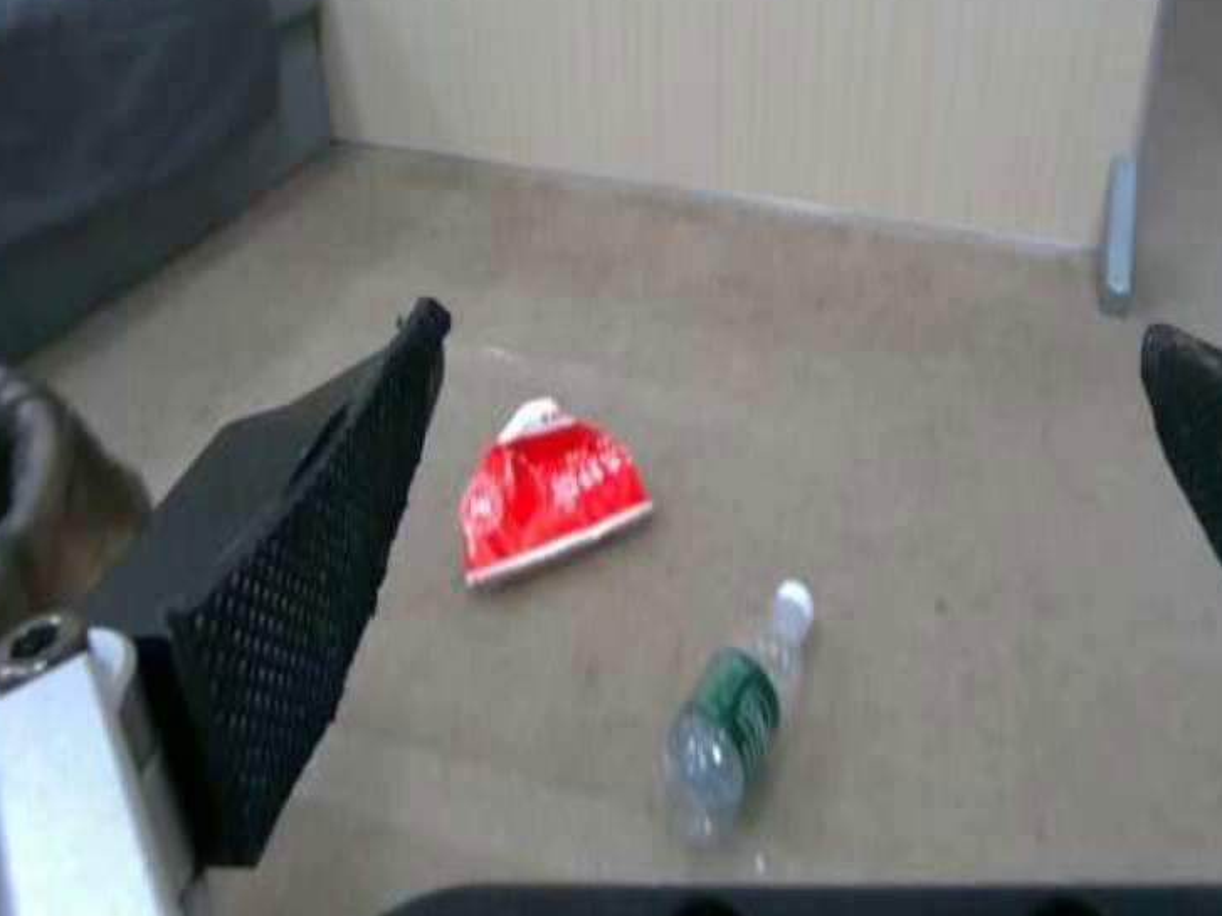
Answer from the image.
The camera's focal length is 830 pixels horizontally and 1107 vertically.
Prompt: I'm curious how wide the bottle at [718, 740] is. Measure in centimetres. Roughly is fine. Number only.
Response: 6

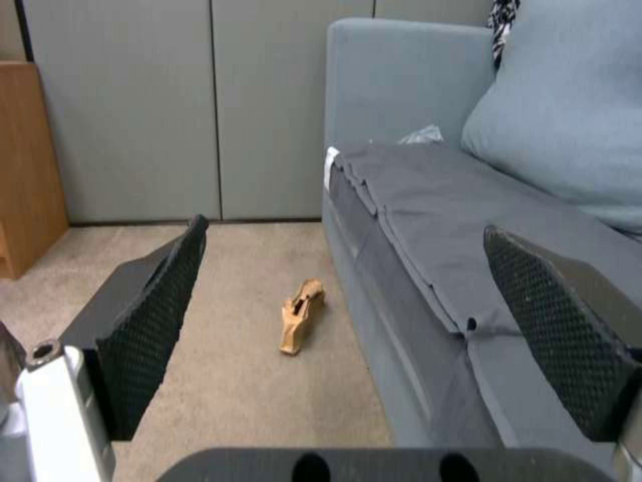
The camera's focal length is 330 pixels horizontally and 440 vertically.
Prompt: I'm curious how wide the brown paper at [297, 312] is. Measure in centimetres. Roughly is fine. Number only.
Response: 7

